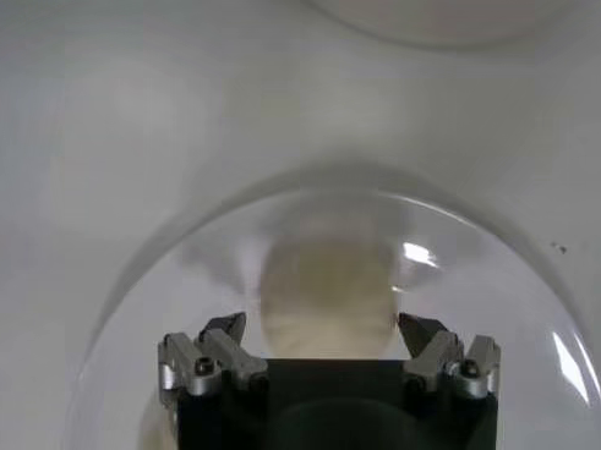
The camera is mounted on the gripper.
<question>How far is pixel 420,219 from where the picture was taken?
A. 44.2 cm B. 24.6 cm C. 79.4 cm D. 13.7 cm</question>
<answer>B</answer>
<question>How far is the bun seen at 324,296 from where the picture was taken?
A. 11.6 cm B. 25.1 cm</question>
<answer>B</answer>
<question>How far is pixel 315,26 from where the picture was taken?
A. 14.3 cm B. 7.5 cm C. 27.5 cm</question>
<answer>C</answer>
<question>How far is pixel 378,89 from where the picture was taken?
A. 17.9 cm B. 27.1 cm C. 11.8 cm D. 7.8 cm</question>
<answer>B</answer>
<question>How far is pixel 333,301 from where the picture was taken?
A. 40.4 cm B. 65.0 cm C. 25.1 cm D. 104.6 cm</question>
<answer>C</answer>
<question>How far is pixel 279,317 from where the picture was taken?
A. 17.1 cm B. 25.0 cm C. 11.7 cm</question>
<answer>B</answer>
